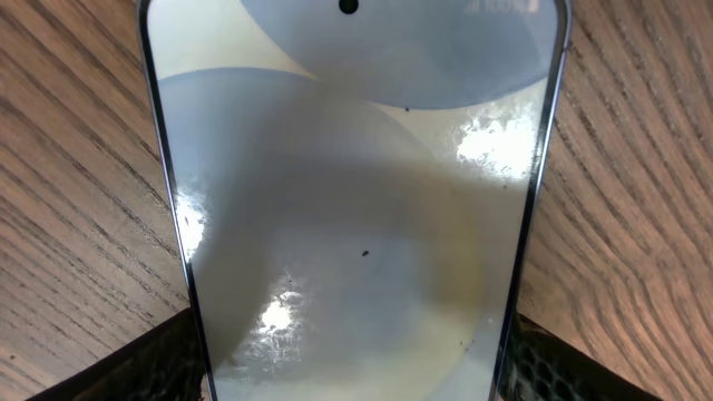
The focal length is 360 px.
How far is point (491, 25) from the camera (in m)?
0.06
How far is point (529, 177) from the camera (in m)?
0.07
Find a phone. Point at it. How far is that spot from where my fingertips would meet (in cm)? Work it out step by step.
Where the fingertips would meet: pixel (354, 329), depth ≈ 9.5 cm
Phone: pixel (354, 111), depth ≈ 7.0 cm
Ahead = object depth − fingertip depth = 7.0 − 9.5 = -2.5 cm
Right of the fingertips ≈ 0.0 cm
Down from the fingertips ≈ -5.1 cm
Straight-line distance = √(ahead² + right² + down²) = √((-2.5)² + 0.0² + (-5.1)²) = 5.7 cm
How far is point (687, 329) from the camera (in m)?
0.10
